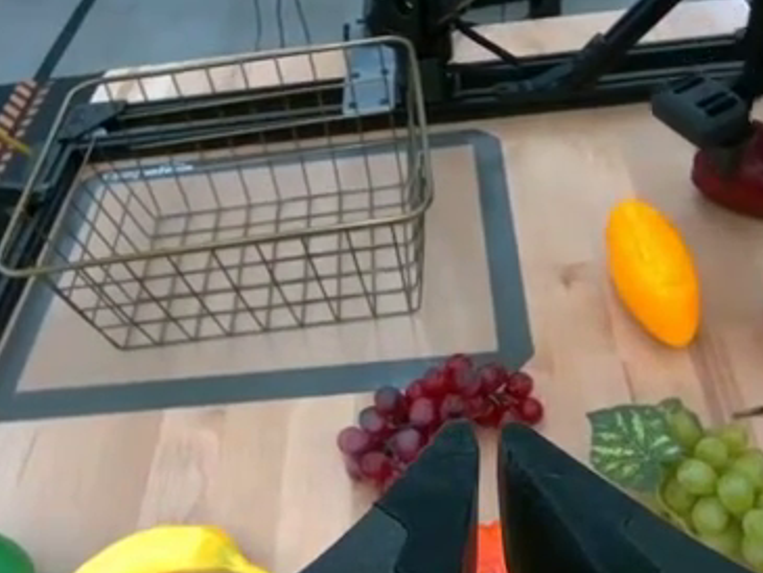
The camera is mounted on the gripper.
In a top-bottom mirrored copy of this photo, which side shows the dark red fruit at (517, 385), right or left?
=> Right
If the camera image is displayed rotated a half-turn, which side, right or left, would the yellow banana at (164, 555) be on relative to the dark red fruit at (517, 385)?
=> Right
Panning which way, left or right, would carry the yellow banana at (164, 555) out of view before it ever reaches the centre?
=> Right
